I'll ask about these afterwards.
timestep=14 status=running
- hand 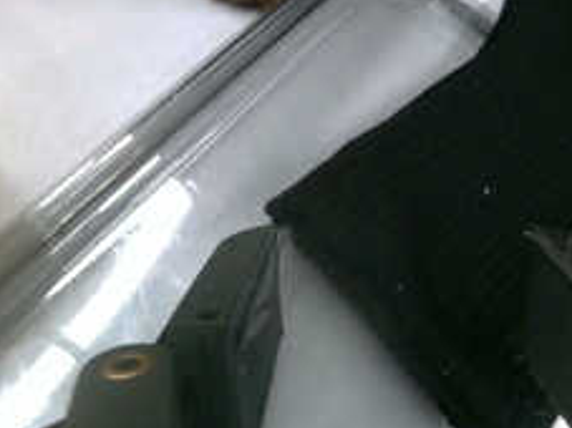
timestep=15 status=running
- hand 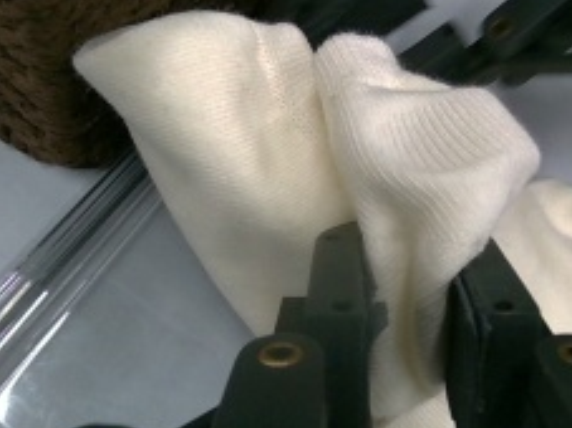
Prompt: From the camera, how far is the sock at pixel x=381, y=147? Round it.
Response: Roughly 0.08 m

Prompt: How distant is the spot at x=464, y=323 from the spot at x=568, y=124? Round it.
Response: Roughly 0.17 m

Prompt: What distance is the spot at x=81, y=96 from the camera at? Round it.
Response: Roughly 0.12 m

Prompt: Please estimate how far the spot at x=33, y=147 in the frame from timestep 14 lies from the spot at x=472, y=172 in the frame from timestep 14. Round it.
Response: Roughly 0.10 m

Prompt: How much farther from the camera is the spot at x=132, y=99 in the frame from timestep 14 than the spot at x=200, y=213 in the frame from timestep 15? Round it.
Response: 0.04 m

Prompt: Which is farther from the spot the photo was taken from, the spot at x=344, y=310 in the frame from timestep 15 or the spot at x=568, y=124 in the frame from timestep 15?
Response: The spot at x=568, y=124 in the frame from timestep 15

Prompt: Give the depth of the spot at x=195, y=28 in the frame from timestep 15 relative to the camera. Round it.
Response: Roughly 0.08 m

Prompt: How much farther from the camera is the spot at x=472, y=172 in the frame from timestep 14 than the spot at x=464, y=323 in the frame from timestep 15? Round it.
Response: 0.06 m

